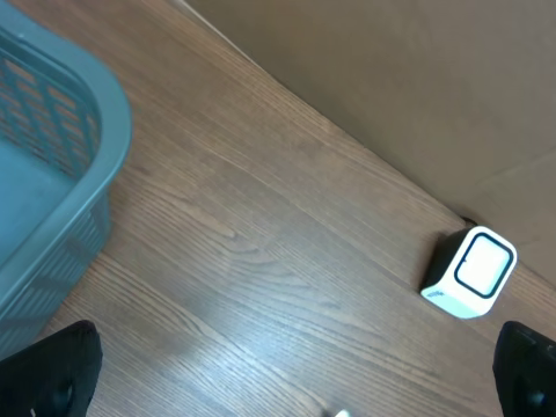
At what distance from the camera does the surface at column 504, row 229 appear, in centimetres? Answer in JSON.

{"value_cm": 61.8}

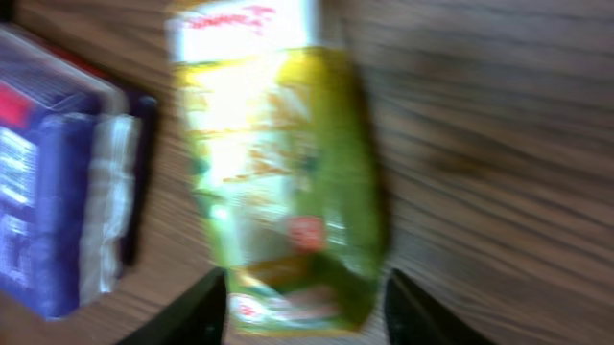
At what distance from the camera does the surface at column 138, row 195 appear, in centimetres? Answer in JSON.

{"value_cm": 18.6}

